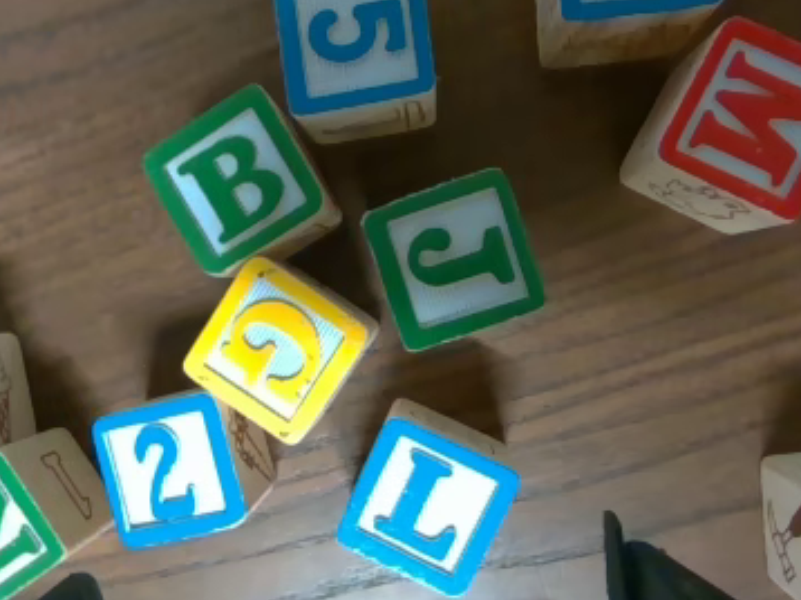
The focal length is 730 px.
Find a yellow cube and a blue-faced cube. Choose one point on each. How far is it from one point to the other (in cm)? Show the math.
Yellow cube: at (285, 341), depth ≈ 15.2 cm
Blue-faced cube: at (354, 30), depth ≈ 14.5 cm
Offset across the image ≈ 6.4 cm
Depth offset = 15.2 − 14.5 = 0.7 cm
Distance = √(offset across the image² + depth offset²) = √(6.4² + 0.7²) = 6.4 cm
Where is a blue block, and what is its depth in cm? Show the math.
Position in the image: (159, 442)
Edges: (149, 403), (188, 539)
Size in the image = √((188 − 149)² + (539 − 403)²) = 141 px
Actual size ≈ 3.1 cm
Depth = focal length × actual size / size in the image = 730 × 3.1 / 141 = 16.0 cm
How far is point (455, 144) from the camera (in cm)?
17.3
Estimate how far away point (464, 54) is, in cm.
17.1
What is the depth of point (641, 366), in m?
0.171
